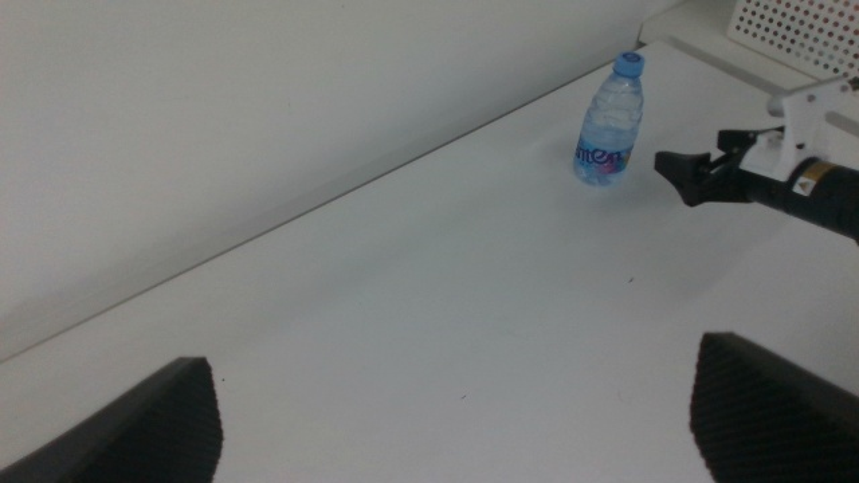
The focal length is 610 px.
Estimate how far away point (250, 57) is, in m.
0.602
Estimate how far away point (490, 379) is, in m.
0.563
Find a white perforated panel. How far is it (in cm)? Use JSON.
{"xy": [792, 27], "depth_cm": 85.8}
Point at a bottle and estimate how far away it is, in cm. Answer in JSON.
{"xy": [607, 121], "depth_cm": 68.7}
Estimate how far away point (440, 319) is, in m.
0.605
